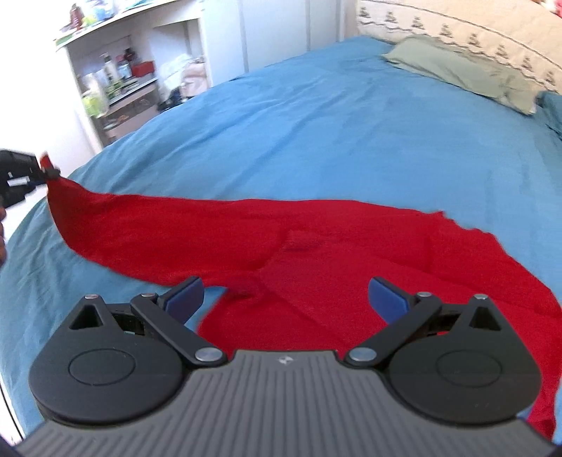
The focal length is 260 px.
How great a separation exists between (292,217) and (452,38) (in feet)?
4.282

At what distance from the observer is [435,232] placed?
32.9 centimetres

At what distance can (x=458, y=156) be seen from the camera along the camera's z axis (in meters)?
0.487

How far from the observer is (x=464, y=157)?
0.489 metres

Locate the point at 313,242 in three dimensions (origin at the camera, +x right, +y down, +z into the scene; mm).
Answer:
(35, 11, 321)

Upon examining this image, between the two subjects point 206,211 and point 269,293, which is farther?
point 206,211

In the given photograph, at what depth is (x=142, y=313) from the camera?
7.6 cm

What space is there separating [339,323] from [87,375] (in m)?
0.235

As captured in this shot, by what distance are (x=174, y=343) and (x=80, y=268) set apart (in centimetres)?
35.4

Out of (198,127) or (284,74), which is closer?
(198,127)

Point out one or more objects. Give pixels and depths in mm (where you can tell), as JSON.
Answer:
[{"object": "patterned headboard cover", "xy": [456, 31]}, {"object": "red knit sweater", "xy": [351, 246], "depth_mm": 316}, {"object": "blue bed cover", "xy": [316, 123], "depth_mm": 562}, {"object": "grey-green pillow", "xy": [463, 70], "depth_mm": 832}]

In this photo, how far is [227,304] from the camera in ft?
0.880

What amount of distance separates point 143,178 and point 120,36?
1.300 metres

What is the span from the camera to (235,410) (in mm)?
43

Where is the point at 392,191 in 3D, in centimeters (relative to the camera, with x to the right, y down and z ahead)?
(17.3, -6.8, 39.7)

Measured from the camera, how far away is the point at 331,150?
0.479 m

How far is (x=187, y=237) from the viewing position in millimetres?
332

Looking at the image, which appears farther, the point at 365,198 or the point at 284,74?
the point at 284,74
